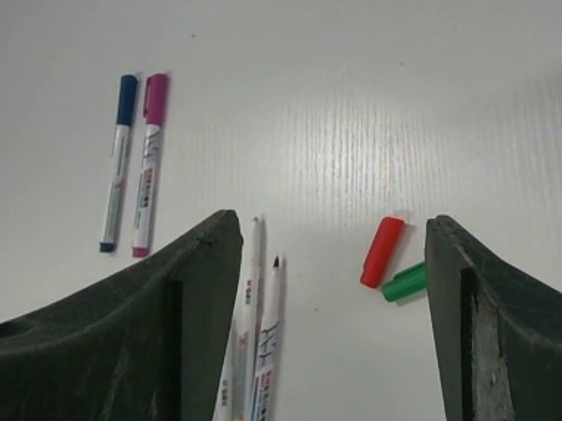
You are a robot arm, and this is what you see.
> If the image were wrongly displayed as its mirror image, which way would one look from the red cap @ (391, 226) to find the blue-capped pen @ (129, 81), left or right?
Right.
> Putting the magenta-capped pen @ (155, 93) and the red cap @ (391, 226) in a lunchbox without changing their sideways order in the image, on which side does the magenta-capped pen @ (155, 93) end up: right or left?
Left.
> If you read the image row by row starting at the bottom edge, which of the blue-capped pen @ (129, 81) or the red cap @ (391, 226) comes up first?
The red cap.
